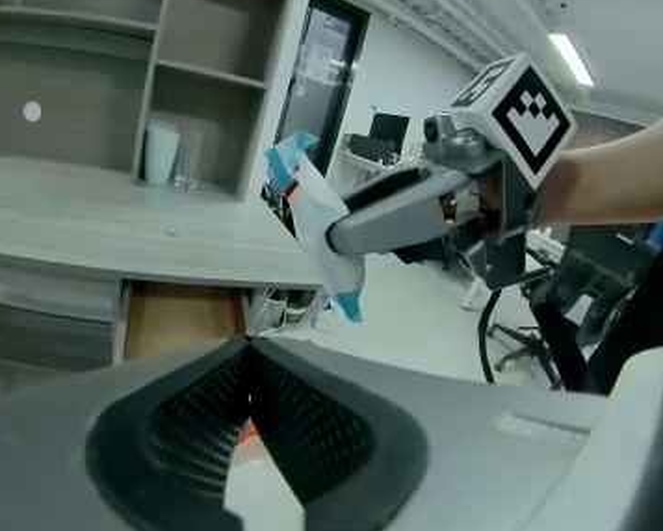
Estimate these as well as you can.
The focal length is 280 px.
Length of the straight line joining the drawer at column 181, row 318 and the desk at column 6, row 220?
Estimated: 31.4 cm.
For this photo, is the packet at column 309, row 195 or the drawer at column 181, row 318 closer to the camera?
Closer: the packet
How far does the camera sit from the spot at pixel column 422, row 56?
Close to 364.9 cm.
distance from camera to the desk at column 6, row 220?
Somewhere near 21.8 cm.
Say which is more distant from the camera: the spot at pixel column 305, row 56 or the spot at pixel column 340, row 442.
It's the spot at pixel column 305, row 56.
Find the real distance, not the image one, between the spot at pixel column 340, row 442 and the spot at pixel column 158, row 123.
Roughly 69.6 cm in a straight line.
